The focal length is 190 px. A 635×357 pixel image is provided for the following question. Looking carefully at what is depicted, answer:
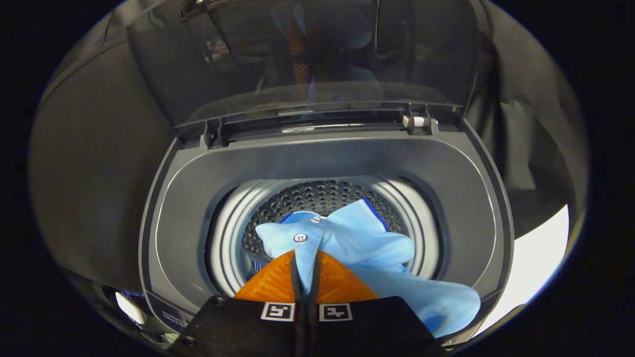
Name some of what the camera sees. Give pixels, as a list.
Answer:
- light blue buttoned cloth garment (353,245)

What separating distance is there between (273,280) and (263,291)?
0.039ft

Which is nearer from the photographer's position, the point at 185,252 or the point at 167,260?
the point at 167,260

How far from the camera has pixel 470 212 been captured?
0.506ft

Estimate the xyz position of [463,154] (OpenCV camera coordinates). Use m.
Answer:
(0.153, -0.028, 0.158)

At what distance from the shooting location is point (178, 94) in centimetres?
15.8

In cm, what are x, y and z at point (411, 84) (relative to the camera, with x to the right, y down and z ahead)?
(10.2, -11.5, 16.6)

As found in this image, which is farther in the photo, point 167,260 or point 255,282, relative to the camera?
point 167,260

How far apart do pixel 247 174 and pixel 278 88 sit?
4.68 inches

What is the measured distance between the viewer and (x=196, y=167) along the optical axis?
185 millimetres

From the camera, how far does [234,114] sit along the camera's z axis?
0.200 metres

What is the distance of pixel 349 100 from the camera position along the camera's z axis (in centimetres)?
19.4

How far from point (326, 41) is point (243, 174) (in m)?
0.189

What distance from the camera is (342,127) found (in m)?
0.210

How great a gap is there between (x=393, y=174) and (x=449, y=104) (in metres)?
0.130

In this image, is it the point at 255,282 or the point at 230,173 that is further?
the point at 230,173

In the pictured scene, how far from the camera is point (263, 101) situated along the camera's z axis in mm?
191

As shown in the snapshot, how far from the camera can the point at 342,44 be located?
5.26 inches
